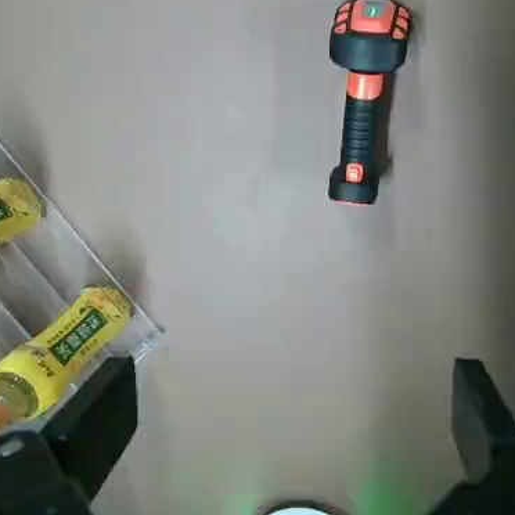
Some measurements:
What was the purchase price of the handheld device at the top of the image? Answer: The photo cannot show its price.
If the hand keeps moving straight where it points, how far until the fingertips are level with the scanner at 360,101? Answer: 345 mm
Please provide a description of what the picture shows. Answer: The picture shows a grey surface with a black and orange-red handheld scanner at the top, yellow bottles in a clear divided tray on the left, and dark gripper fingers at the lower edges.
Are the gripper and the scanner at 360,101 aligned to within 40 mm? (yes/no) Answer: No
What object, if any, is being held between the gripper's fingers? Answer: No object is being held.
